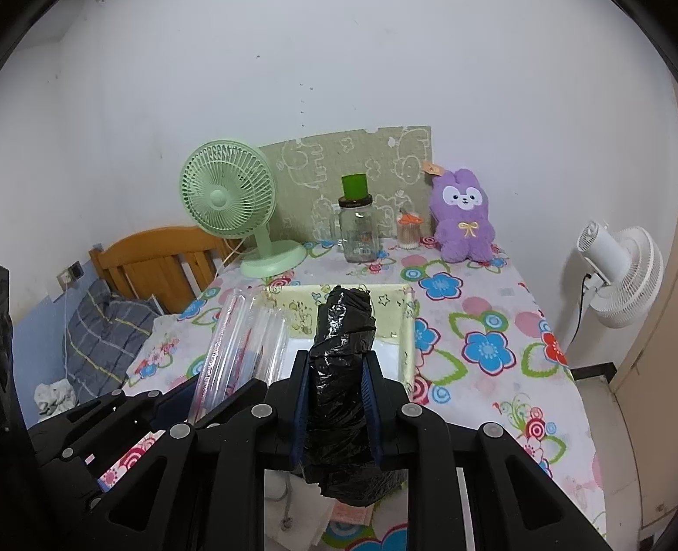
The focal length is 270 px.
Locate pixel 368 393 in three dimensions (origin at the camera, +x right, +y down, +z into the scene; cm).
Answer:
(1.1, 4.3, 9.1)

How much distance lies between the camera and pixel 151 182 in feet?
2.39

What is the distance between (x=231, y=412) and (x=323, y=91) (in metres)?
0.67

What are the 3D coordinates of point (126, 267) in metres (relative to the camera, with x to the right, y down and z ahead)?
(-0.967, -0.053, 0.940)

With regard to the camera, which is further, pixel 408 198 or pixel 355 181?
pixel 408 198

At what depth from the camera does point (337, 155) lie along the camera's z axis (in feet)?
2.04

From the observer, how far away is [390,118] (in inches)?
21.68

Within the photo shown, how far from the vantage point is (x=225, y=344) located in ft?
0.43

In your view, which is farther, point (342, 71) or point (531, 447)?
point (342, 71)

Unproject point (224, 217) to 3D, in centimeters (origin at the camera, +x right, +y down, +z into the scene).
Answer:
(-22.9, -12.0, 50.0)

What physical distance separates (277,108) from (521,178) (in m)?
0.65

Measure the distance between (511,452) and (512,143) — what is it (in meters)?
0.71

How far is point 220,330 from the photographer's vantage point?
0.14m

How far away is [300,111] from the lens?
574 millimetres

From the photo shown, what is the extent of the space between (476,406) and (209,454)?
0.30m

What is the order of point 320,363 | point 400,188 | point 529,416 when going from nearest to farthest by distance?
point 320,363 < point 529,416 < point 400,188

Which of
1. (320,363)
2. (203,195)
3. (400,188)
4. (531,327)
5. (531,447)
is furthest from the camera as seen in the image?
(400,188)

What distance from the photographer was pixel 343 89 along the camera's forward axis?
530 mm

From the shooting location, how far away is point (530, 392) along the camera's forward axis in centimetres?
24.7

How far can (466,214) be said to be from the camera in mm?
513

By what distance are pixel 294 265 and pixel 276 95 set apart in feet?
1.46

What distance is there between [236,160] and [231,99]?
30.8 centimetres

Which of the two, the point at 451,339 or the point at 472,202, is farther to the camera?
the point at 472,202
